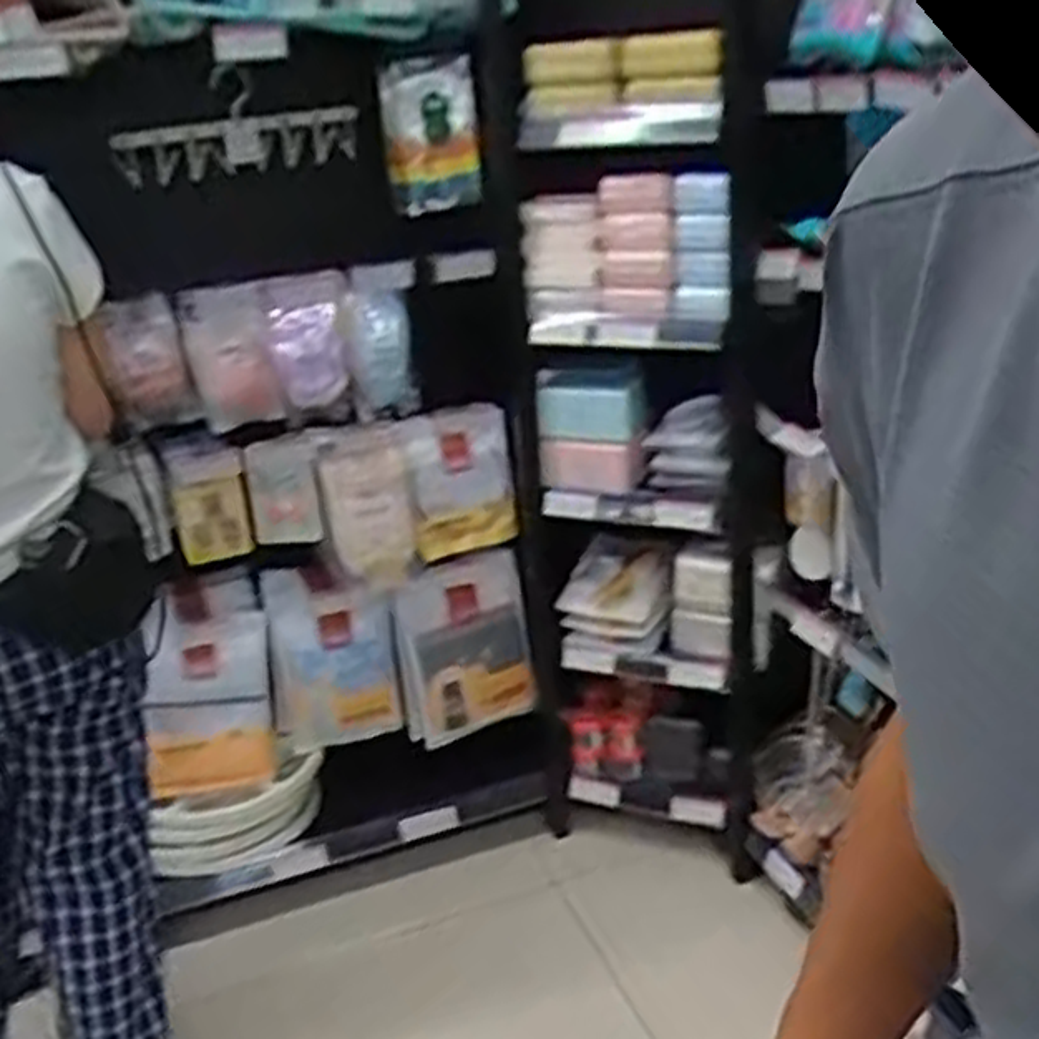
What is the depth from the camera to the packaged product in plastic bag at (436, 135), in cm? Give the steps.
Edges: (422, 56), (438, 212)
Real size across the line of sight ≈ 23.8 cm
Size in pixels = √((438 - 422)² + (212 - 56)²) = 157 px
Focal length ≈ 1100 px
Distance = focal length × real size / size in pixels = 1100 × 23.8 / 157 = 166.8 cm
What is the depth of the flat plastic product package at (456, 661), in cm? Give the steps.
Edges: (447, 562), (473, 733)
Real size across the line of sight ≈ 30.0 cm
Size in pixels = √((473 - 447)² + (733 - 562)²) = 173 px
Distance = focal length × real size / size in pixels = 1100 × 30.0 / 173 = 190.8 cm
